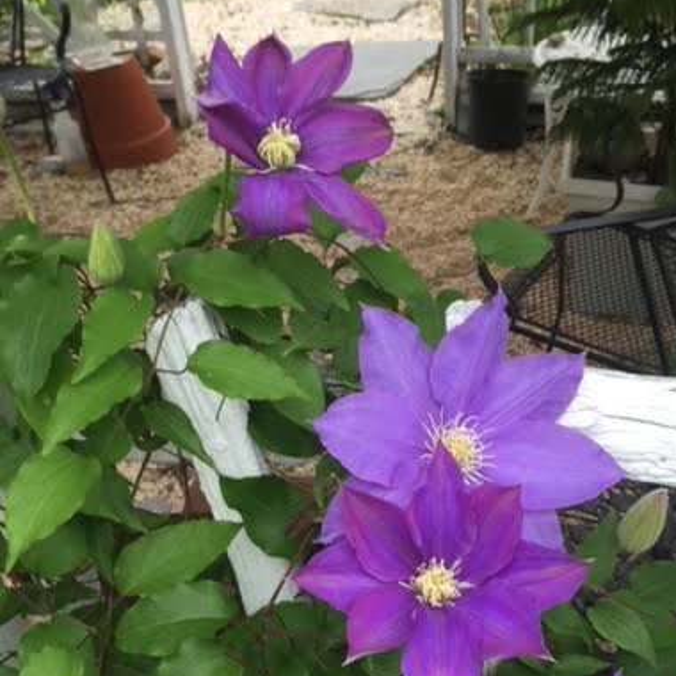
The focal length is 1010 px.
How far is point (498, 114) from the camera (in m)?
3.660
